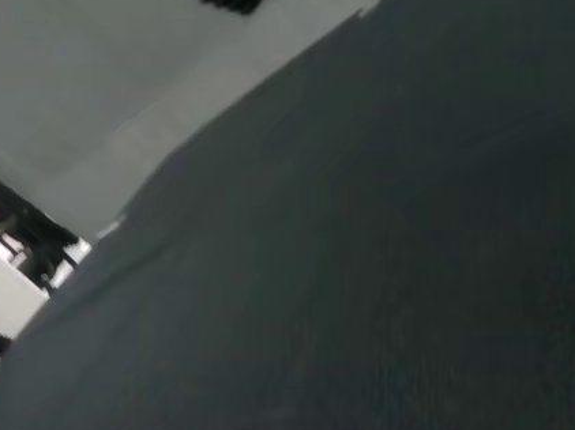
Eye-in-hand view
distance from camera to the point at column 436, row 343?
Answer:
Maybe 0.254 m.
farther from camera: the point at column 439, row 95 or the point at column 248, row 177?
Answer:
The point at column 248, row 177, by depth.
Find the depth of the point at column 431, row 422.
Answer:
Its depth is about 0.225 m.
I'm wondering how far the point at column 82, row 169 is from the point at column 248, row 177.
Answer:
Approximately 1.691 m.
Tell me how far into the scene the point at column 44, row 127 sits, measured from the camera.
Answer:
Around 2.145 m.
